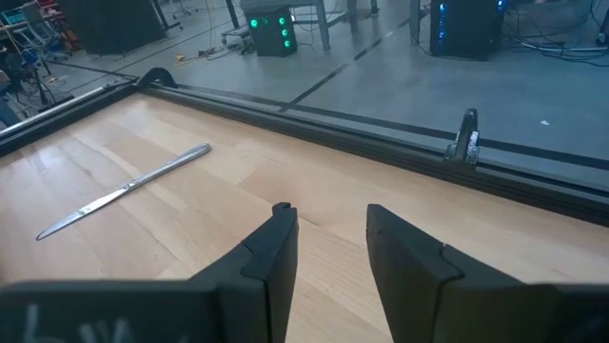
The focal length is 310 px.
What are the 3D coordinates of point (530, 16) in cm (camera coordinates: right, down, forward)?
(188.1, -127.7, 250.9)

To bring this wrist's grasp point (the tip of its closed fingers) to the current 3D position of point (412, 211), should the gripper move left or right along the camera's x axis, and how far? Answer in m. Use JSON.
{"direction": "right", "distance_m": 0.080}

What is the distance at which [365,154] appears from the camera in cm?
32.6

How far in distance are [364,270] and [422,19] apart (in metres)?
3.231

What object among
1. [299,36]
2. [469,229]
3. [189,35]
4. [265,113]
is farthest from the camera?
[189,35]

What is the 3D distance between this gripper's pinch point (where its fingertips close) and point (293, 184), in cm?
21.0

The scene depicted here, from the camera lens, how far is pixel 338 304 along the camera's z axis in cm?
20.6

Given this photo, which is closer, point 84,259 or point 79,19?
point 84,259

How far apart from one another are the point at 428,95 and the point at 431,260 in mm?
2196

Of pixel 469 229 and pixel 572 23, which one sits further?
pixel 572 23

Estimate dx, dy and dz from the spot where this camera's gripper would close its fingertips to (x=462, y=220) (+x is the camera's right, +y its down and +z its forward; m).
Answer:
(0.113, 0.019, 0.125)

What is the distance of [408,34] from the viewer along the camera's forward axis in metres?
2.994

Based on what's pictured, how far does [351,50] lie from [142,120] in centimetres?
280.9

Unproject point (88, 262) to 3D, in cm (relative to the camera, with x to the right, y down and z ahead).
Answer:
(-20.8, 8.8, 29.5)

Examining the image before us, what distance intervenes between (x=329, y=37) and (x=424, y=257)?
12.300ft

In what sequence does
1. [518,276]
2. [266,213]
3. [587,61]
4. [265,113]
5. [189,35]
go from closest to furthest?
[518,276]
[266,213]
[265,113]
[587,61]
[189,35]

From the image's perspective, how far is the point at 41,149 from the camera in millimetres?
552

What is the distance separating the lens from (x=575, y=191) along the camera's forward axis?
0.215 metres

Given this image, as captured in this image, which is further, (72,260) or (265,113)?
(265,113)

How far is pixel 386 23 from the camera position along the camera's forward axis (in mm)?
3385

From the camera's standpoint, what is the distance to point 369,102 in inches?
84.92

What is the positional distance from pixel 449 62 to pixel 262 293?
2.704 m

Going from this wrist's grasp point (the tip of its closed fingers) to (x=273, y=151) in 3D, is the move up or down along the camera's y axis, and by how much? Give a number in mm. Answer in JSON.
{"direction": "up", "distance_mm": 44}

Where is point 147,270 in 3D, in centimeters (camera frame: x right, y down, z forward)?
(-13.7, 8.7, 27.0)

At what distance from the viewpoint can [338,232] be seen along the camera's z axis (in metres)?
0.254

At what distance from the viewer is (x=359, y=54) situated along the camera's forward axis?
2916mm

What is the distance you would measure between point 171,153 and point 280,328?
399mm
